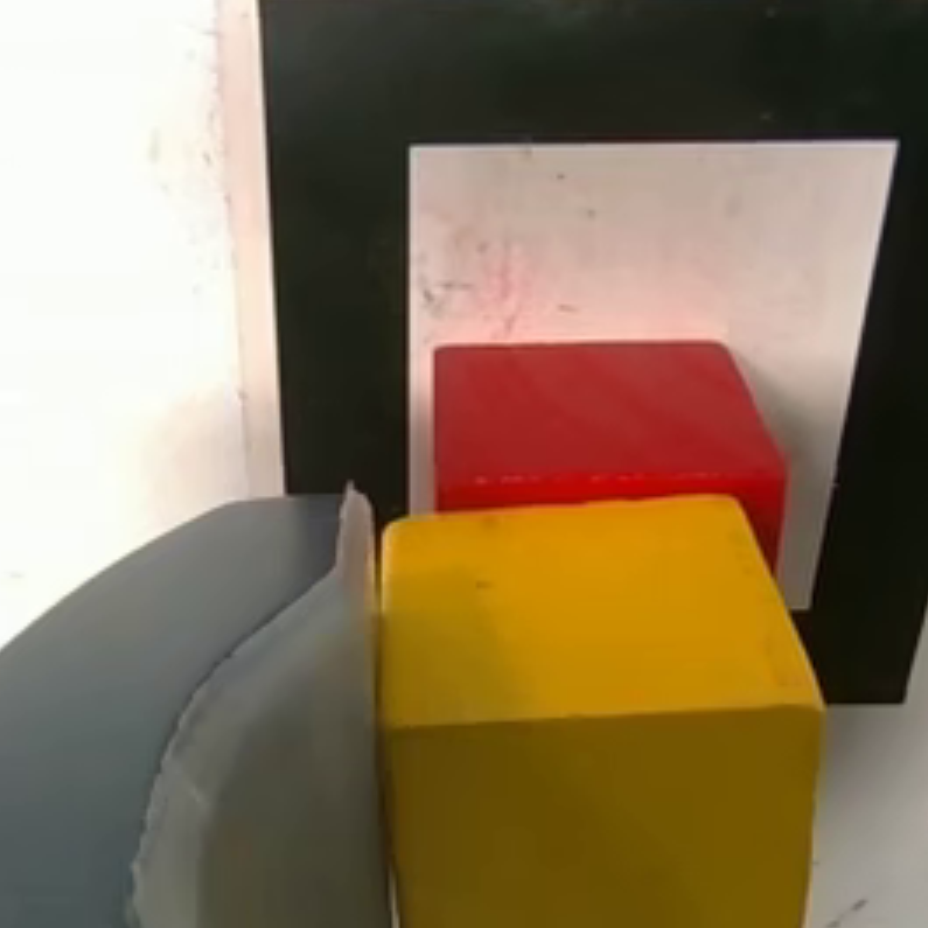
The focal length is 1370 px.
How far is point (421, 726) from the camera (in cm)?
12.3
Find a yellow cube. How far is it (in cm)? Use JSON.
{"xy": [593, 747], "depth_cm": 12.3}
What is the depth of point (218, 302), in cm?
18.4
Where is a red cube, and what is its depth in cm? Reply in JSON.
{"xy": [607, 435], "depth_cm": 16.3}
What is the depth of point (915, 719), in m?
0.219
